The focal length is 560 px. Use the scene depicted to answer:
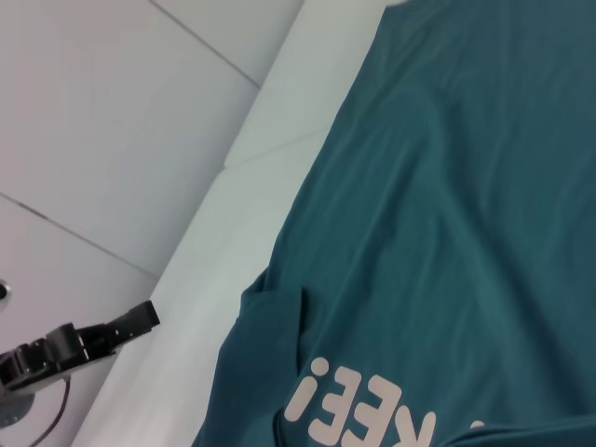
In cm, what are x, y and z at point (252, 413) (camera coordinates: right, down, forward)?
(-4.2, 15.4, 46.8)

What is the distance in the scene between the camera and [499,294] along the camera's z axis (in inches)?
13.35

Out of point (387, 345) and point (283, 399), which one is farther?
point (283, 399)

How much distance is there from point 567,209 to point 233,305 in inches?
15.21

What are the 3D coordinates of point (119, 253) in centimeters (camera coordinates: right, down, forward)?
(-29.7, 4.5, 91.8)

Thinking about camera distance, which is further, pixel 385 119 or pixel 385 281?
pixel 385 119

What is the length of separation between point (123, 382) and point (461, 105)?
1.886 ft

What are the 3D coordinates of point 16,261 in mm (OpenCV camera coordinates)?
(-425, 52, 843)

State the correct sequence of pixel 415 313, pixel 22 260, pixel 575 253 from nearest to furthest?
pixel 575 253 → pixel 415 313 → pixel 22 260

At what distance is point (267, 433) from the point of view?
0.431 m

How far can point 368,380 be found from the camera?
39.1cm

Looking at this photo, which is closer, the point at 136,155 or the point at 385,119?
the point at 385,119

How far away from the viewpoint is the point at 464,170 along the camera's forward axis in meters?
0.427

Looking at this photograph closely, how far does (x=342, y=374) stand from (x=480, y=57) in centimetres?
29.5

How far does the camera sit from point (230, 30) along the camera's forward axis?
0.994m

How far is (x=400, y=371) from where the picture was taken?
0.372 meters

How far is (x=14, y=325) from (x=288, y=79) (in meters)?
0.559

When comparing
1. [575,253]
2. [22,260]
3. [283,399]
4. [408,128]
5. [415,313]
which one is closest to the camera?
[575,253]

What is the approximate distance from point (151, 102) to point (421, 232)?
640 millimetres

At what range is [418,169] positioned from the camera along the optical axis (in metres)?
0.476

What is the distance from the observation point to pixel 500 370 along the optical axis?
0.311 metres

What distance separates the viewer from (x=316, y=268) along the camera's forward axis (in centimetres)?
52.2

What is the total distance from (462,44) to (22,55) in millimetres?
641
